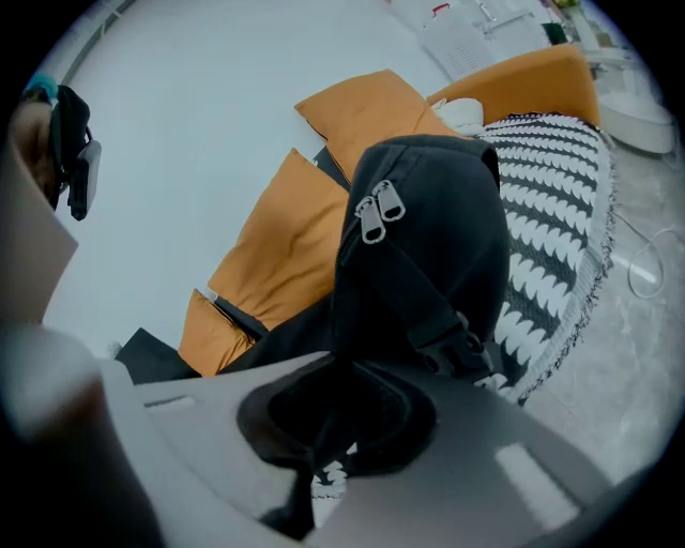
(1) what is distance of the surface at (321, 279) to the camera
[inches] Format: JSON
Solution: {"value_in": 16.1}
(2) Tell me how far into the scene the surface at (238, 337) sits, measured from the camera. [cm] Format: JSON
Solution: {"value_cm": 52.6}
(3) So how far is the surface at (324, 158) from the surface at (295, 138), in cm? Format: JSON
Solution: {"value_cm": 14.2}
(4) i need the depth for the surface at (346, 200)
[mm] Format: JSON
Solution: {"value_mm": 426}
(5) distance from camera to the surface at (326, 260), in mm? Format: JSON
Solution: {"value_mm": 409}
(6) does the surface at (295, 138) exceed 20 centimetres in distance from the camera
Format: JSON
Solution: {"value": true}
